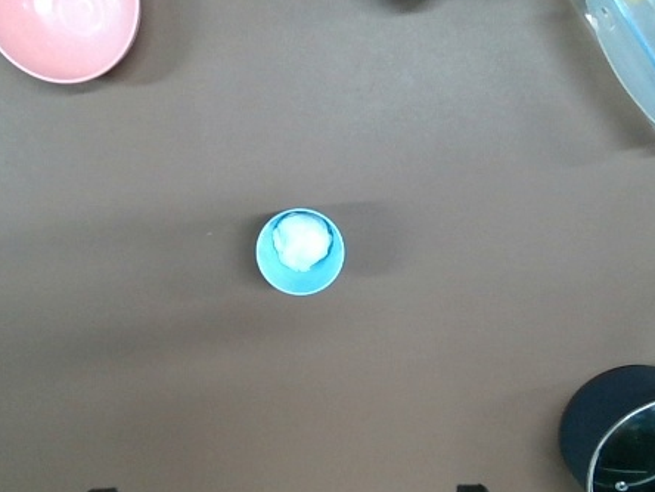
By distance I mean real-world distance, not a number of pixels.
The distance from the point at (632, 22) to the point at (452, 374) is 36.4 centimeters.
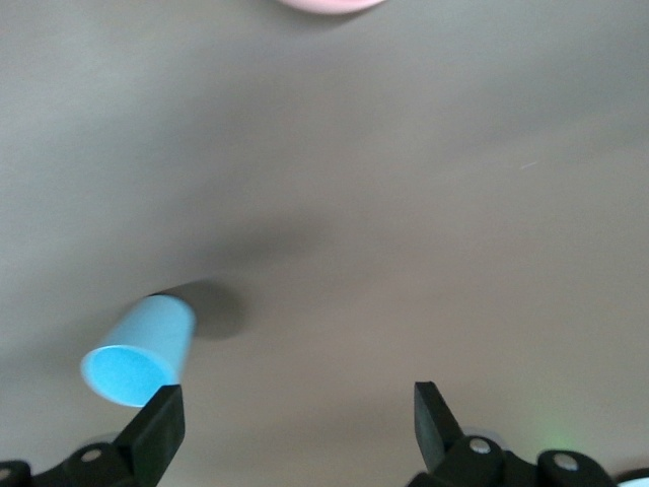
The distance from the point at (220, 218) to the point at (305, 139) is 10.5 centimeters.
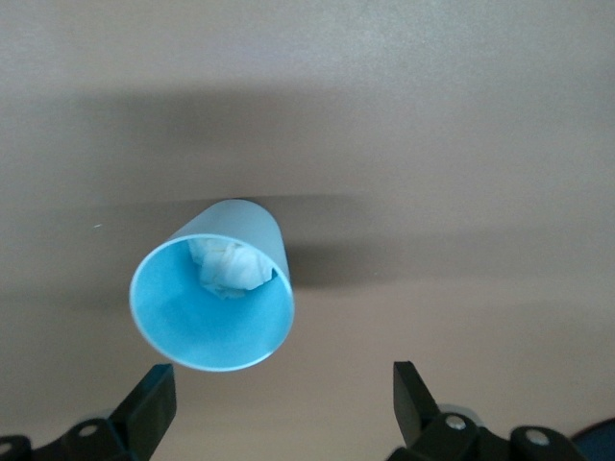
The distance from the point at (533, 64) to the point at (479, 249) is 11.7 centimeters.
